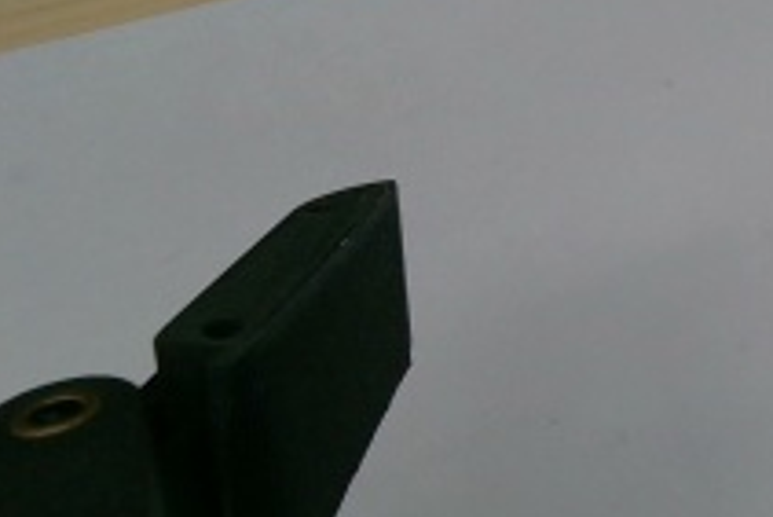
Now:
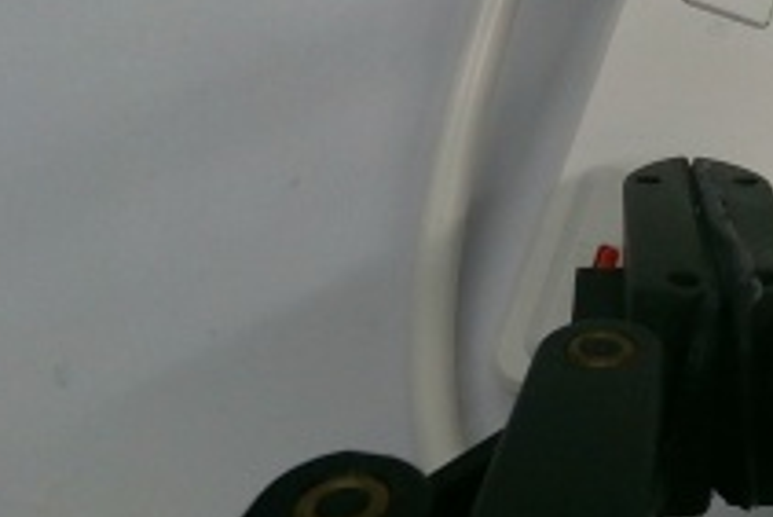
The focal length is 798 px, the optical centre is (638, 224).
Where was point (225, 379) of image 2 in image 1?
[711, 447]
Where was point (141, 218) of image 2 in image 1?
[662, 358]
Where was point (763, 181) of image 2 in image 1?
out of view
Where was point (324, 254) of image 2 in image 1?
[760, 386]
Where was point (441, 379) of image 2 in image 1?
out of view
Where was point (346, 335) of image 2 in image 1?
out of view
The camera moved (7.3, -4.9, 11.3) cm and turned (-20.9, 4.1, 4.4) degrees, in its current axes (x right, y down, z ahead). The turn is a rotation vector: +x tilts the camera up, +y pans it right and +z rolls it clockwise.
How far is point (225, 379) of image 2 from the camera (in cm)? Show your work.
Match in image 1: (711, 447)
Lens distortion: small
Without the rotation = (711, 447) rotated by (20.9, -4.1, -4.4) degrees = (657, 146)
Disparity in x = 657 - 225 = 432 px
Pixels from centre = 657 - 638 = 19 px
Depth = (focal length × move right - pixels from centre × move ahead) / disparity = (798 × 7.3 - 19 × 11.3) / 432 = (5825.4 - 214.7) / 432 = 5610.7 / 432 = 13.0 cm
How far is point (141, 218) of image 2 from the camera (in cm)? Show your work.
Match in image 1: (662, 358)
Lens distortion: small
Without the rotation = (662, 358) rotated by (20.9, -4.1, -4.4) degrees = (603, 64)
Disparity in x = 603 - 141 = 462 px
Pixels from centre = 603 - 638 = -35 px
Depth = (focal length × move right - pixels from centre × move ahead) / disparity = (798 × 7.3 - (-35) × 11.3) / 462 = (5825.4 - (-395.5)) / 462 = 6220.9 / 462 = 13.5 cm
